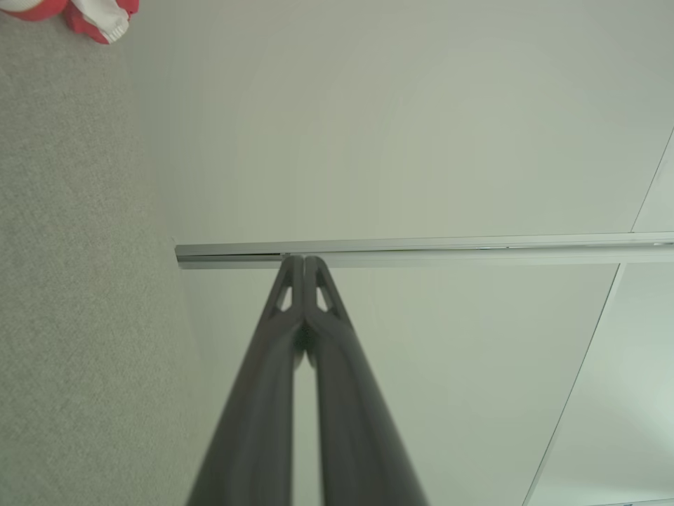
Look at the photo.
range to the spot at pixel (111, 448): 240 mm
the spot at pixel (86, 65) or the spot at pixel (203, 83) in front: the spot at pixel (86, 65)
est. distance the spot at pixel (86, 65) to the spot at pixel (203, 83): 393 mm
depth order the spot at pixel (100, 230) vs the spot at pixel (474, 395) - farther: the spot at pixel (474, 395)
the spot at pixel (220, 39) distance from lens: 551 mm
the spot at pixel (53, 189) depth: 192 mm
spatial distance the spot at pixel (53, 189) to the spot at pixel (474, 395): 1046 mm
